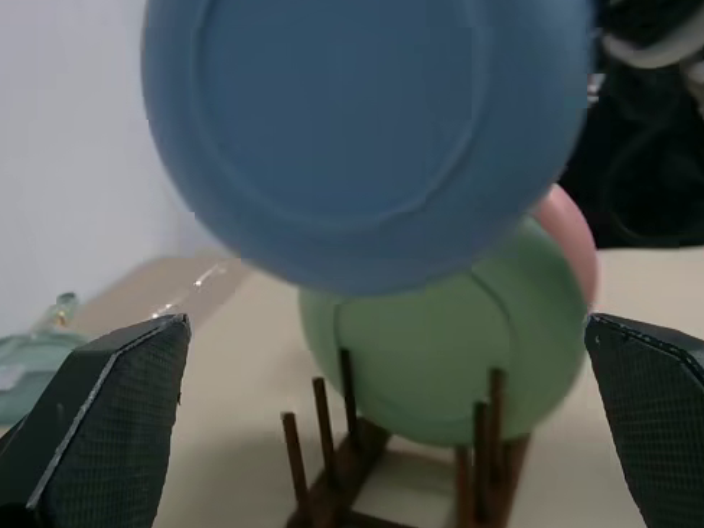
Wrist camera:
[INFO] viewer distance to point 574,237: 14.8 in
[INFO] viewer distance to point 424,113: 7.9 in
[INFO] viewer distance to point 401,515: 13.6 in
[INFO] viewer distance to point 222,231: 9.8 in
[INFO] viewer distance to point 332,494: 13.6 in
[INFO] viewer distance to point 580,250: 14.9 in
